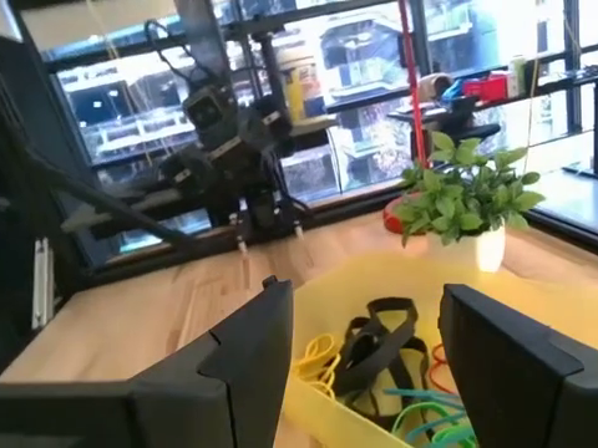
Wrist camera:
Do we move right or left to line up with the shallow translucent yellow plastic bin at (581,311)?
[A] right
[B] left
A
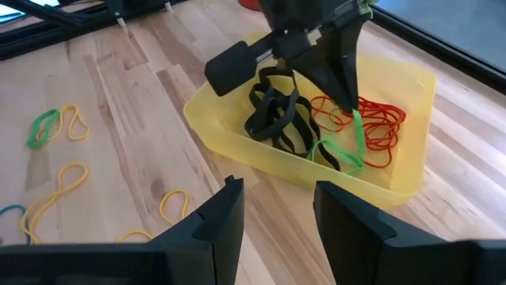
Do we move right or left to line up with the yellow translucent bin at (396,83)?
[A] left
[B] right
B
